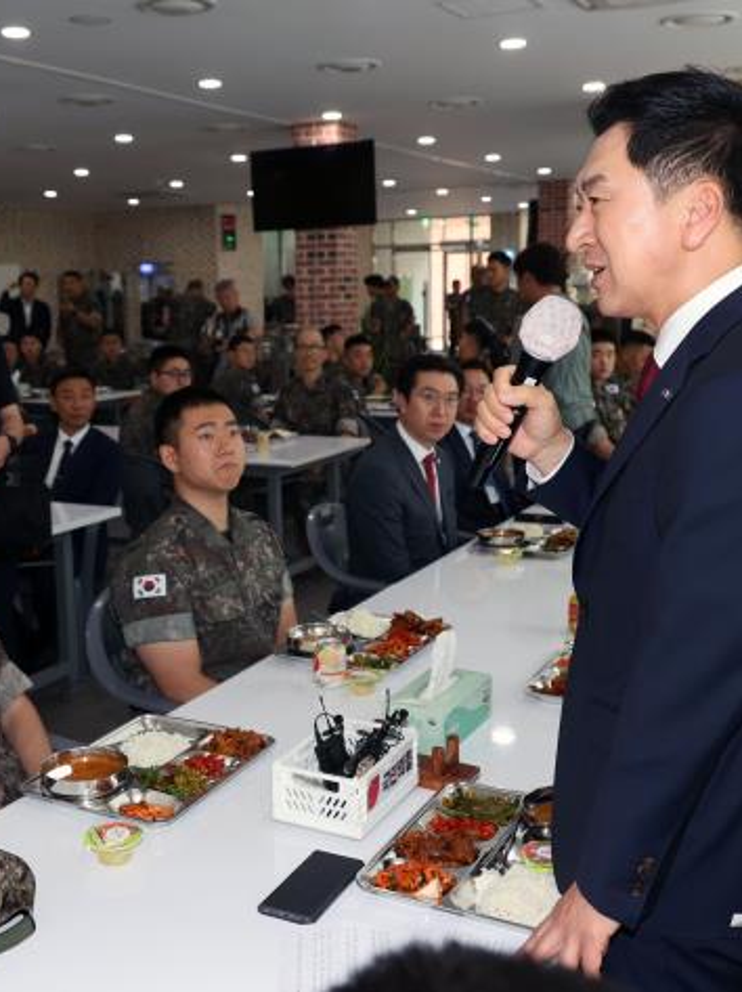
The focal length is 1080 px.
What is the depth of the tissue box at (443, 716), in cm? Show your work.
Opposite edges: (394, 702), (492, 702)
Physical size: about 18.8 cm
Size in pixels = 492 - 394 = 98 px
Distance from the camera = focal length * physical size / size in pixels = 1080 * 18.8 / 98 = 207.2 cm
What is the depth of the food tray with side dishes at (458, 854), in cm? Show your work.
Opposite edges: (359, 877), (554, 877)
Physical size: about 28.4 cm
Size in pixels = 554 - 359 = 195 px
Distance from the camera = focal length * physical size / size in pixels = 1080 * 28.4 / 195 = 157.3 cm
